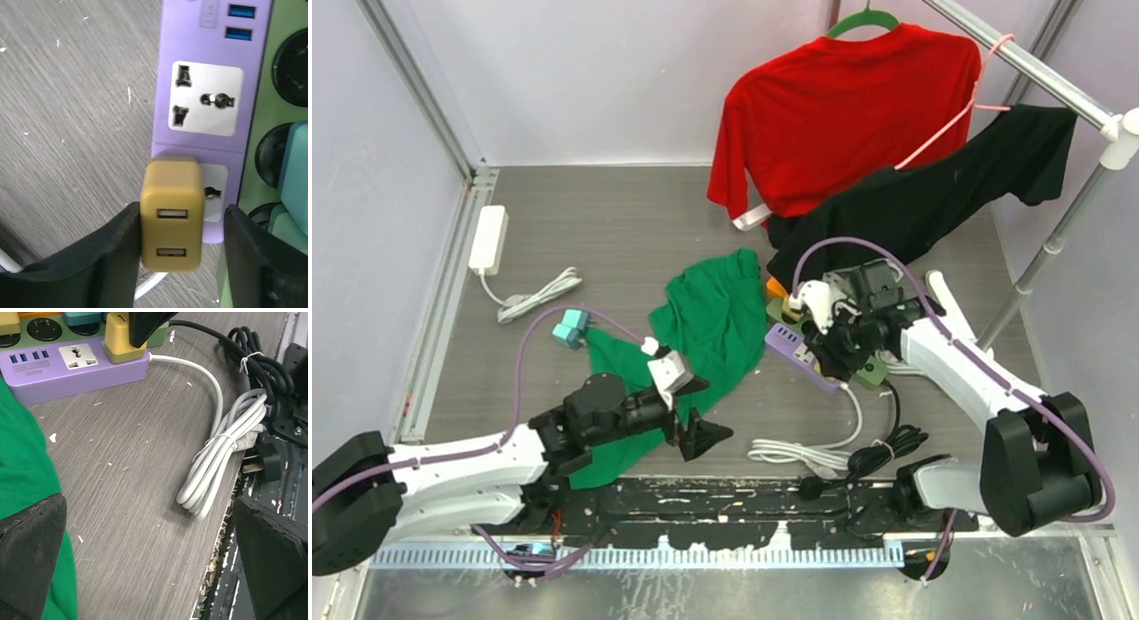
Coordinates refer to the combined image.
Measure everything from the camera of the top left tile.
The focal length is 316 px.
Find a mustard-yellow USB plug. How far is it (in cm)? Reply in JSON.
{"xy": [171, 225], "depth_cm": 12.6}
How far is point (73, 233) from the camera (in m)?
0.217
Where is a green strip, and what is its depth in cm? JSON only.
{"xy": [299, 64], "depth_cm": 14.7}
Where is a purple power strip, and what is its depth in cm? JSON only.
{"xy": [204, 101], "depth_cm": 15.5}
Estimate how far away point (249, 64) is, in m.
0.149
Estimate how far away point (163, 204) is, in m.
0.124
